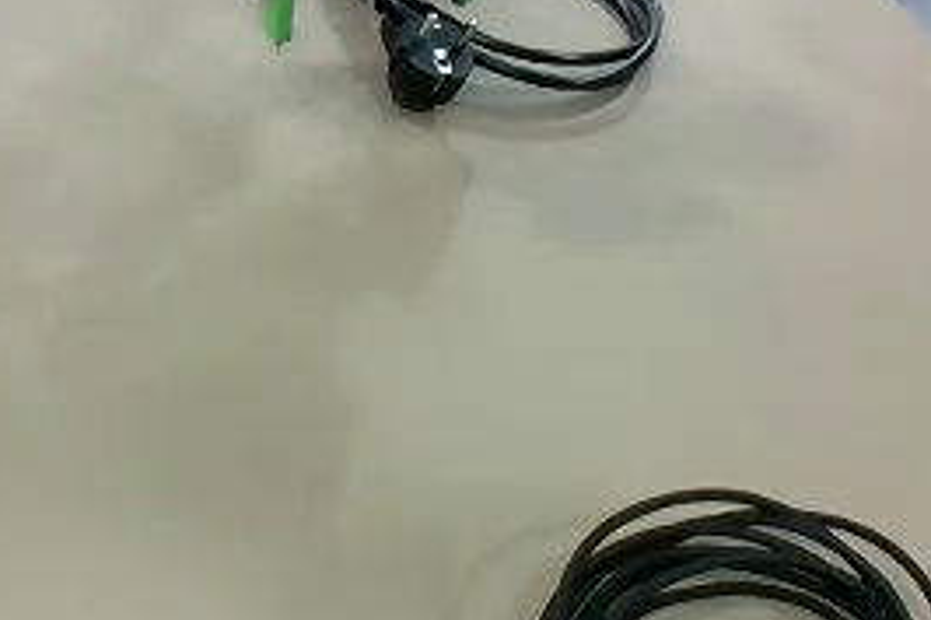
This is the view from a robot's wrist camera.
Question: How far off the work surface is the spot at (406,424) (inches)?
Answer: 0.0

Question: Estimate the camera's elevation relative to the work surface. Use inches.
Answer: 13.5

